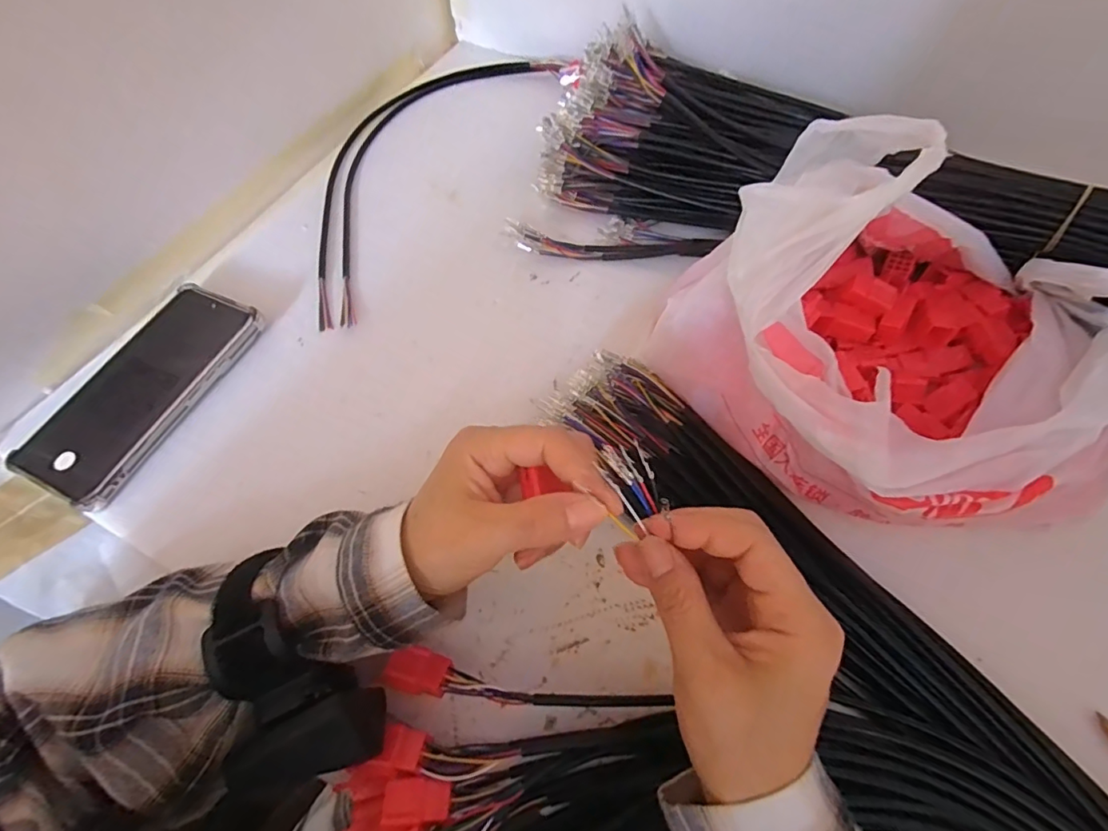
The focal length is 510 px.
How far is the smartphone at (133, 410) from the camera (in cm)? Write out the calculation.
Edges: (47, 488), (240, 303)
Actual size across the view ~ 18.0 cm
Size in the image = sqrt((240 - 47)**2 + (488 - 303)**2) = 267 px
Depth = focal length * actual size / size in the image = 510 * 18.0 / 267 = 34.4 cm
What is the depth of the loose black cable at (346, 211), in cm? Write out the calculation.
Edges: (555, 59), (320, 332)
Actual size across the view ~ 32.3 cm
Size in the image = sqrt((555 - 320)**2 + (332 - 59)**2) = 360 px
Depth = focal length * actual size / size in the image = 510 * 32.3 / 360 = 45.8 cm
